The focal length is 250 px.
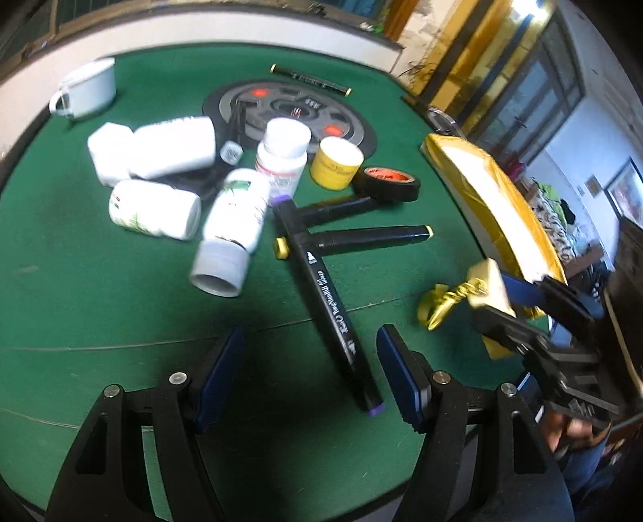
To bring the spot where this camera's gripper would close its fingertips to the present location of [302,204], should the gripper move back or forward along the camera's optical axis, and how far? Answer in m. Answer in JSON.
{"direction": "forward", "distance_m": 0.045}

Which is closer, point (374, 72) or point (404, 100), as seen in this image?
point (404, 100)

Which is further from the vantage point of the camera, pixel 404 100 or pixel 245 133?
pixel 404 100

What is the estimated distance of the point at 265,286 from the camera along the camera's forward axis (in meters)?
0.136

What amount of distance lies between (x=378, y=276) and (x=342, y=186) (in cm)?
7.8

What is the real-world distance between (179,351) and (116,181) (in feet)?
0.401

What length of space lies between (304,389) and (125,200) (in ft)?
0.467

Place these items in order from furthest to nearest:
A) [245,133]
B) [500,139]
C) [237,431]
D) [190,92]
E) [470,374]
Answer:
[500,139]
[190,92]
[245,133]
[470,374]
[237,431]

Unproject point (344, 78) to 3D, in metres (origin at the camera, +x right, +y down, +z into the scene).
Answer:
(0.073, -0.384, 0.405)

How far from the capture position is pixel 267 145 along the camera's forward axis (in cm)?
13.4

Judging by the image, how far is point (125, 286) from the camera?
10.9 centimetres

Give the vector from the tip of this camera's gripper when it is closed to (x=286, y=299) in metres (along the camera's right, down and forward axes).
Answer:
(-0.012, -0.015, 0.005)

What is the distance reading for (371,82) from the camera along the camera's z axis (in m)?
0.456

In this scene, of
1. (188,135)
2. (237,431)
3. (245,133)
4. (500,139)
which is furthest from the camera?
(500,139)

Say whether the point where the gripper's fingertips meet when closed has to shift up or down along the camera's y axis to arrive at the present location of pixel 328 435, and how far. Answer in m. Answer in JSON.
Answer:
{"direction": "down", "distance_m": 0.052}

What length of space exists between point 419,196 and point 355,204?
0.100m

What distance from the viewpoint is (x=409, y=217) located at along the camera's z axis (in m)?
0.209

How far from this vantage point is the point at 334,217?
17.3 centimetres

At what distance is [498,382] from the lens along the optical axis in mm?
148

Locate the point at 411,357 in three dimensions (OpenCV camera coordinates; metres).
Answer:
(0.038, 0.035, 0.081)

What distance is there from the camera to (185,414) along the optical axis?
6.4 centimetres

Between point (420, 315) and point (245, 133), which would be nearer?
point (420, 315)

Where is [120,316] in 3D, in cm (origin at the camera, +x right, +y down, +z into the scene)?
(-9.9, 2.8, 10.1)

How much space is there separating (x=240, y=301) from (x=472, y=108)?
1.830m

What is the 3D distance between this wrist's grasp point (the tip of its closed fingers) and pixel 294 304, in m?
0.016

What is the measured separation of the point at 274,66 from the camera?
0.316m

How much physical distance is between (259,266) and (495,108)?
291.0cm
